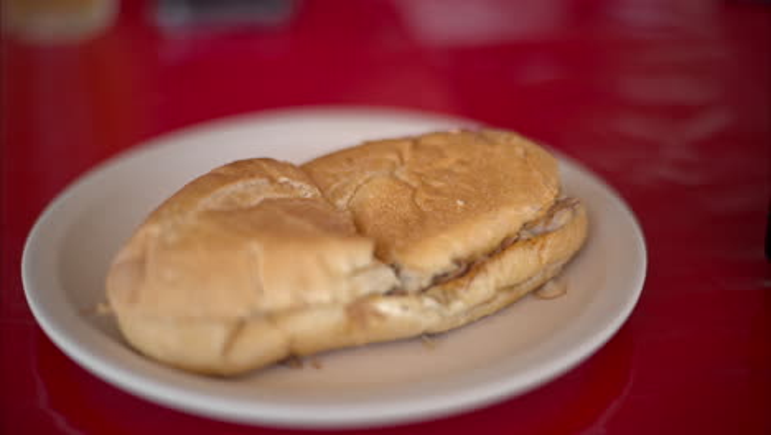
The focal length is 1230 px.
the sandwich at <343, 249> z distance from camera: 43.8 centimetres
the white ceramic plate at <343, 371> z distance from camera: 44.5 centimetres
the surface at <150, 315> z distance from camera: 42.4 centimetres
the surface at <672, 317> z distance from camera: 50.8 centimetres
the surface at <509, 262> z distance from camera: 47.0 centimetres
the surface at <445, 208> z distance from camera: 47.7 centimetres
